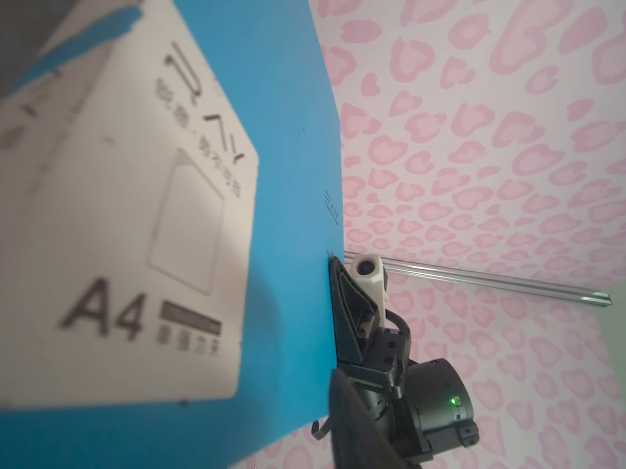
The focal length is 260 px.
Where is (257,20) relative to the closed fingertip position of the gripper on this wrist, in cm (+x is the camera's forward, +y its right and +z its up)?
(2.8, -1.3, 14.5)

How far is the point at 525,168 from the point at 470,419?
1.539 feet

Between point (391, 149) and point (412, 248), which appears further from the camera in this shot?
point (412, 248)

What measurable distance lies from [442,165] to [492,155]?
79mm

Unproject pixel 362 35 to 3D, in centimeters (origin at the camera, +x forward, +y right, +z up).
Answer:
(38.4, 6.6, 26.3)

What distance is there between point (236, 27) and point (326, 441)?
798mm

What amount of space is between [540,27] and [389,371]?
1.448 feet

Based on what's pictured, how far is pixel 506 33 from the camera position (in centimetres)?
37.9

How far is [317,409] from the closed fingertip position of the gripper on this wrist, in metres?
0.087

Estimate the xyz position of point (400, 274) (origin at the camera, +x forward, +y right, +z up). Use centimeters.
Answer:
(88.3, 26.9, -11.9)

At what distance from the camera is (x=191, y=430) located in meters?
0.063

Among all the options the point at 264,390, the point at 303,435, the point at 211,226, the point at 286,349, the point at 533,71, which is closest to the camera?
the point at 211,226

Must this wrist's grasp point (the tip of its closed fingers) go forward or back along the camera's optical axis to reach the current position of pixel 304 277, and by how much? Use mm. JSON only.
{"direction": "forward", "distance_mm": 67}

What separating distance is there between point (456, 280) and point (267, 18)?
0.894 meters

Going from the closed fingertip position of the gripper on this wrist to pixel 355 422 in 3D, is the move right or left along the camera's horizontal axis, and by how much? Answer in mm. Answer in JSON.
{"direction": "right", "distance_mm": 24}

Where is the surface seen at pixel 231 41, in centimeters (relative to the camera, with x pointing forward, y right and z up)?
(9.5, -3.1, 6.7)

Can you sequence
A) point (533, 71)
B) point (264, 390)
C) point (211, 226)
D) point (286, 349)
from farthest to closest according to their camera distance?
point (533, 71)
point (286, 349)
point (264, 390)
point (211, 226)

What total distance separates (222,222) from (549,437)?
0.984 metres

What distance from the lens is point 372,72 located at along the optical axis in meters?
0.425

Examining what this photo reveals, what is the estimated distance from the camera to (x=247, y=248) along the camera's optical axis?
0.317 ft

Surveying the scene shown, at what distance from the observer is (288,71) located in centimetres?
15.9

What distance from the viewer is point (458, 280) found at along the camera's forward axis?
2.846ft

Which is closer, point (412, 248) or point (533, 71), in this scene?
point (533, 71)

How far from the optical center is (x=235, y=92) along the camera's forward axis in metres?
0.094

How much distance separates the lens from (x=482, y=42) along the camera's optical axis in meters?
0.388

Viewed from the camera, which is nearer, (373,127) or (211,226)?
(211,226)

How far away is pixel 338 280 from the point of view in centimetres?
22.6
